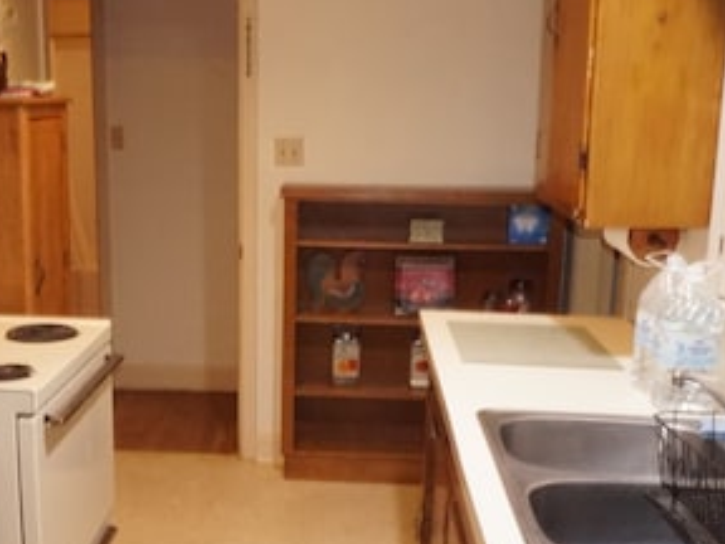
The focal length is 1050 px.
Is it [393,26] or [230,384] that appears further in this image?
[230,384]

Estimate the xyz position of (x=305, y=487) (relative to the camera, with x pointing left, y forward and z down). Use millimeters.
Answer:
(224, 4094, 851)

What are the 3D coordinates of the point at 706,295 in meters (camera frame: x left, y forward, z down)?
(-0.72, 2.32, 0.06)

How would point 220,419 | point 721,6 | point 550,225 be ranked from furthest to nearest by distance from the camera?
point 220,419, point 550,225, point 721,6

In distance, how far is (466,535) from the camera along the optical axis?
175cm

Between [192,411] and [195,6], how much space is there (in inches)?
77.2

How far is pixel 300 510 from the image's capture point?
3859mm

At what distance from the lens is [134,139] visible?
17.1 feet

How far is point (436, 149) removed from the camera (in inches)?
164

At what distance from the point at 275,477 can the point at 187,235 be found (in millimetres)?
1586

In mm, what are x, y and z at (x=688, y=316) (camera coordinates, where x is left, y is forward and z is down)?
(-677, 2294, 98)

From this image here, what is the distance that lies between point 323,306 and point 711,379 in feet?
7.22

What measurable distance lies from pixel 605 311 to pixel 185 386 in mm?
2349

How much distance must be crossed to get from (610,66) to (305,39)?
1.97m

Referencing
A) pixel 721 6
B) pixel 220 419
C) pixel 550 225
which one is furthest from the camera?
pixel 220 419

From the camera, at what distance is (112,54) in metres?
5.16

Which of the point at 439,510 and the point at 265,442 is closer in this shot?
the point at 439,510

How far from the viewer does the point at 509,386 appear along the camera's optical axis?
7.73ft

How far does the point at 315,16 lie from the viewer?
408 centimetres

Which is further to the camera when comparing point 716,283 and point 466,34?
point 466,34

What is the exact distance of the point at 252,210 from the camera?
4177 mm

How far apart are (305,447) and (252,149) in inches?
47.8

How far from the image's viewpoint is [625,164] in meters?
2.40
